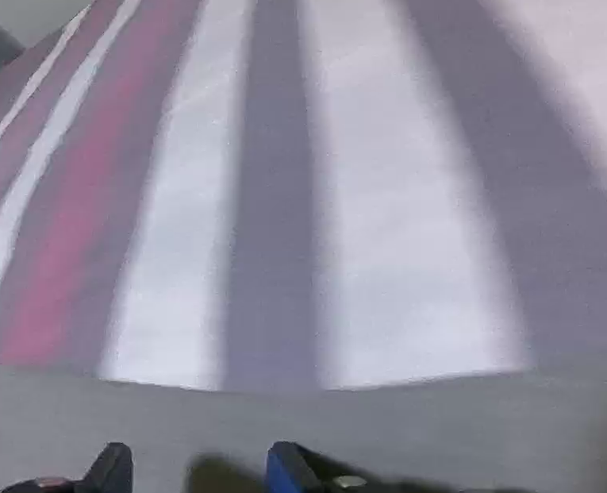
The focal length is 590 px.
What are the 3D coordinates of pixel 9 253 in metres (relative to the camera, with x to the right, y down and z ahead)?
(-0.218, 0.001, 0.400)

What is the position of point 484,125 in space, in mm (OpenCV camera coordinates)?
(71, -48, 219)

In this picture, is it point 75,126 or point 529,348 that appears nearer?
point 529,348

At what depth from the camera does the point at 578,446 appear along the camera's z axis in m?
0.12

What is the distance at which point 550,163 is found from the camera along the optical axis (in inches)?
7.44

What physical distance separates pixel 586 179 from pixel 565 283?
1.67 inches

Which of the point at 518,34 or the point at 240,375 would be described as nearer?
the point at 240,375

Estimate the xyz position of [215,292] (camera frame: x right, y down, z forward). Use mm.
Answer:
(-35, 18, 234)

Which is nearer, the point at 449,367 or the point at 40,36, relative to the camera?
the point at 449,367

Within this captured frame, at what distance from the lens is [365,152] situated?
24.6 centimetres

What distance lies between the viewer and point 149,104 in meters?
0.43

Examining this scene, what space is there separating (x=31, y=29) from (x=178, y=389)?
6.353 feet

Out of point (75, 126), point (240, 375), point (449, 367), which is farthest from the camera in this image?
point (75, 126)

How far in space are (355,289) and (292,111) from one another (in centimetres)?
13.6

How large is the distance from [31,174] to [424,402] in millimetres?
460

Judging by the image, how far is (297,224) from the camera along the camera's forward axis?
23.7cm

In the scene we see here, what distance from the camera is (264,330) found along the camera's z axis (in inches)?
8.05

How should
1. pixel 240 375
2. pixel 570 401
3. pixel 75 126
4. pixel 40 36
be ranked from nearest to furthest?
pixel 570 401 → pixel 240 375 → pixel 75 126 → pixel 40 36

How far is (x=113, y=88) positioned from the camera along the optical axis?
0.51 m

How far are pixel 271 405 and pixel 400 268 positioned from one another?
0.205 feet

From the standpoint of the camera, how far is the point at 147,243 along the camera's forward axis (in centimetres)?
29.0

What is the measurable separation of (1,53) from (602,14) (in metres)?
1.92

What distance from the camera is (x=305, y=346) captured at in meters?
0.19
